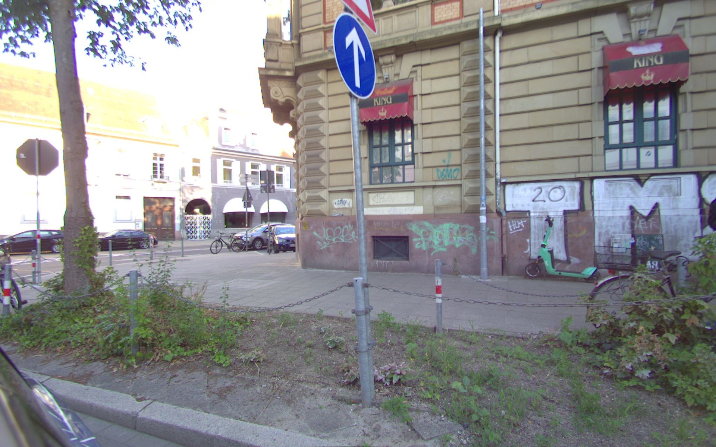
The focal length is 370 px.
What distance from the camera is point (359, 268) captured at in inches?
345

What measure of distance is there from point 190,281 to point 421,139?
19.6 feet

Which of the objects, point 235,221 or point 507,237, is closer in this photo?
point 507,237

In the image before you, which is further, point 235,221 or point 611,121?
point 235,221

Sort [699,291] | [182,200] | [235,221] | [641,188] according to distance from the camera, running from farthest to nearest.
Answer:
1. [235,221]
2. [182,200]
3. [641,188]
4. [699,291]

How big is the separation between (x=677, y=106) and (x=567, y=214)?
258 centimetres

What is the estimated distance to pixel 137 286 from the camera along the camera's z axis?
8.00 meters

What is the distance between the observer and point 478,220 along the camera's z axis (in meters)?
7.74

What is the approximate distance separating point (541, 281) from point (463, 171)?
8.57ft

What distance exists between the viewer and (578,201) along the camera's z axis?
283 inches

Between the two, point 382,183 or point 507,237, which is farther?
point 382,183

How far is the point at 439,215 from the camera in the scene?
8083 millimetres

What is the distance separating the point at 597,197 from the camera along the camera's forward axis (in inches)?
278

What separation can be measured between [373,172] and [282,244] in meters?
9.25

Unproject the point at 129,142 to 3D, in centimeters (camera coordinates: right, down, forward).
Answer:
(-1787, -621, 2988)

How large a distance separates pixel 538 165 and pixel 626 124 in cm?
164

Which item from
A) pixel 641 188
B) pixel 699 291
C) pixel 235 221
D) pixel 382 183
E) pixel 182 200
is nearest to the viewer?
pixel 699 291

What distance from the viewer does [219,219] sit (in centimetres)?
3508

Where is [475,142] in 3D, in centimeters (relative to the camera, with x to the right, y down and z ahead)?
(256, -163, 775)

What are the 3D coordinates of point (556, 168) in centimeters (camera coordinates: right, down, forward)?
(401, -102, 733)

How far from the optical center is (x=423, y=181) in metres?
8.20

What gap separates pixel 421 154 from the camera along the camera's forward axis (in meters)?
8.32

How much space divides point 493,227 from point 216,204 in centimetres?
3153
